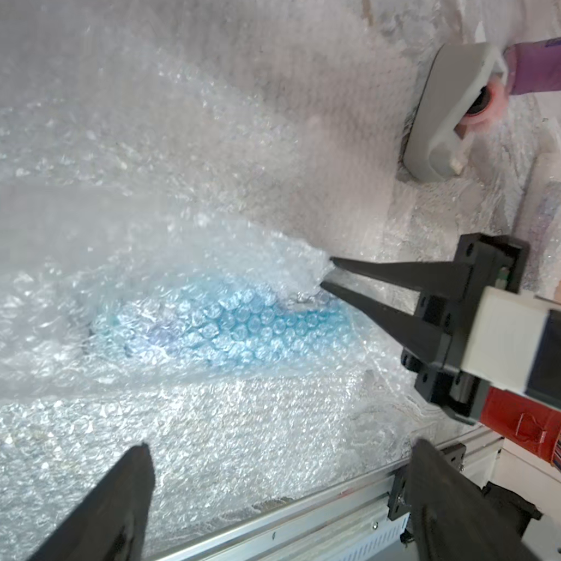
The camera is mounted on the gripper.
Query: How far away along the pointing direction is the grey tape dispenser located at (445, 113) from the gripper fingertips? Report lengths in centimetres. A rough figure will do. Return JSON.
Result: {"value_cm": 28}
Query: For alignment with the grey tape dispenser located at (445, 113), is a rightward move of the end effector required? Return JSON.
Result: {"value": true}
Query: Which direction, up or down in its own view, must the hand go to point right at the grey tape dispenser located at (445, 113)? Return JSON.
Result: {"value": "up"}
